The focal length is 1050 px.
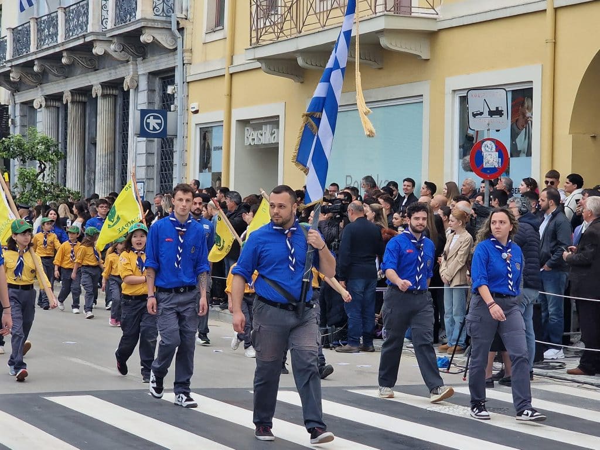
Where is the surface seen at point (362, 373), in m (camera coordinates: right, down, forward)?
(0.71, 1.69, 11.91)

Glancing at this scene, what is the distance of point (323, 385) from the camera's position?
10938mm

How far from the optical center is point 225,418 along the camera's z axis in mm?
8805

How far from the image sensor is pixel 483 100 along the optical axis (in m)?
12.4

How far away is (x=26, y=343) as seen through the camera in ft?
37.3

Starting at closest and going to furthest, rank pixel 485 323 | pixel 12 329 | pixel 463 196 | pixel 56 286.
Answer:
pixel 485 323 < pixel 12 329 < pixel 463 196 < pixel 56 286

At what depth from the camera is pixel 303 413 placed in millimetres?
7855

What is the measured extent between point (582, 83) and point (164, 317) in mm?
8125

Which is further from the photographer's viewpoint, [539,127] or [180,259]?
[539,127]

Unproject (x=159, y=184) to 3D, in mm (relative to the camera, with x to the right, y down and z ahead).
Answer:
(-3623, -1032, 26969)

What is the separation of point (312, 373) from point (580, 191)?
670 cm

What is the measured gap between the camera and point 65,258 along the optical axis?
18.7 metres

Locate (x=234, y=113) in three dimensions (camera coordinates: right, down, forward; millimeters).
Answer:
(-1485, -2524, 23844)

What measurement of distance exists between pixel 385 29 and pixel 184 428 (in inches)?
405

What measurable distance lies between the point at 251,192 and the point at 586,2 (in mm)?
10943

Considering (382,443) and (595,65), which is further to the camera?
(595,65)

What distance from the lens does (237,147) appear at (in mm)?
23906

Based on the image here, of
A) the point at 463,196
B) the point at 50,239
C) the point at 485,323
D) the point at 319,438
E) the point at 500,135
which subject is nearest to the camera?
the point at 319,438

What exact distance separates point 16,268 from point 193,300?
2.47m

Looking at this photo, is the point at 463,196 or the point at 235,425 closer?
the point at 235,425

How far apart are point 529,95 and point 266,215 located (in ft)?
16.6

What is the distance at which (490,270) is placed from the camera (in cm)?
929

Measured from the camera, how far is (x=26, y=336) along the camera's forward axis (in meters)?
11.1
